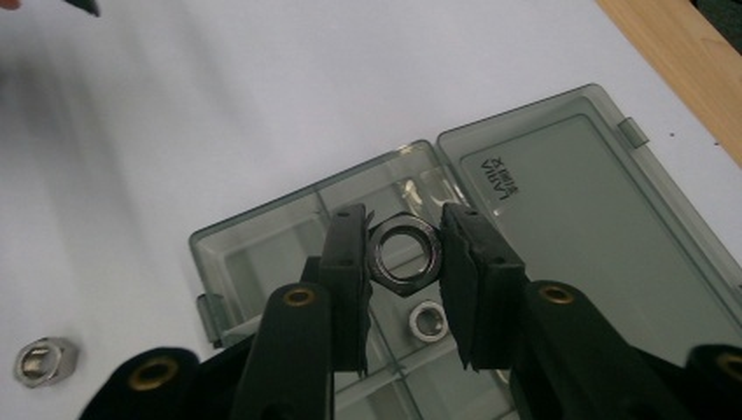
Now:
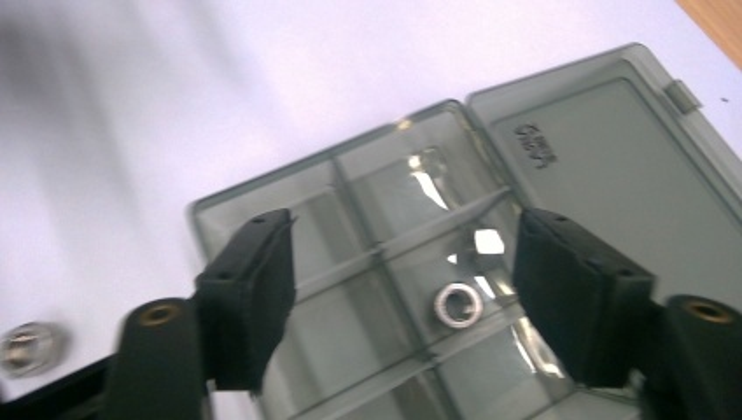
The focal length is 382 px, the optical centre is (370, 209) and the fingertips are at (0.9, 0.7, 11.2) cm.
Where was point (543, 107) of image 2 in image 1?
[508, 142]
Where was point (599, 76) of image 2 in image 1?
[560, 112]
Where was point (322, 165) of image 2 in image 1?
[310, 195]
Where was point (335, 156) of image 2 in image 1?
[319, 190]
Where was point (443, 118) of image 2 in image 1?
[416, 154]
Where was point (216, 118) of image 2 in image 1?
[214, 150]
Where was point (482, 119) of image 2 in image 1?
[450, 156]
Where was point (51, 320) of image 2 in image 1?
[63, 336]
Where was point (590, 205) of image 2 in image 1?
[548, 231]
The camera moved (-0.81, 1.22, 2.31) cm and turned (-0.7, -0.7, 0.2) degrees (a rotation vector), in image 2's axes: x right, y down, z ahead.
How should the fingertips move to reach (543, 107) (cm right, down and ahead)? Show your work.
Match in image 1: (508, 142)
Lens distortion: small
Corrected for the turn = (508, 142) rotated by (0.7, 0.7, -0.2) degrees = (513, 136)
Parallax in x = 513 - 543 = -30 px
Pixels from centre = 513 - 370 = 143 px
Depth = (focal length * move right - pixels from centre * move ahead) / parallax = (382 * (-0.81) - 143 * 2.31) / (-30) = (-309.42 - 330.33) / (-30) = -639.75 / (-30) = 21.3 cm
Right of the camera = (x - centre x) * depth / focal length = (543 - 370) * 21.3 / 382 = 9.6 cm
Down from the camera = (y - centre y) * depth / focal length = (107 - 209) * 21.3 / 382 = -5.7 cm
From the fingertips = (right, down, depth) - fingertips = (9.6, -5.7, 21.3) - (0.9, 0.7, 11.2) = (8.7, -6.4, 10.1) cm
Between the fingers? no
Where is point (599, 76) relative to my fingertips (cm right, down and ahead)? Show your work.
Match in image 1: (560, 112)
Lens distortion: small
Corrected for the turn = (560, 112) rotated by (0.7, 0.7, -0.2) degrees = (566, 106)
Parallax in x = 566 - 599 = -33 px
Pixels from centre = 566 - 370 = 196 px
Depth = (focal length * move right - pixels from centre * move ahead) / parallax = (382 * (-0.81) - 196 * 2.31) / (-33) = (-309.42 - 452.76) / (-33) = -762.18 / (-33) = 23.1 cm
Right of the camera ≈ 14.0 cm
Down from the camera ≈ -8.2 cm
From the fingertips = (right, down, depth) - fingertips = (14.0, -8.2, 23.1) - (0.9, 0.7, 11.2) = (13.1, -8.9, 11.9) cm
Between the fingers? no
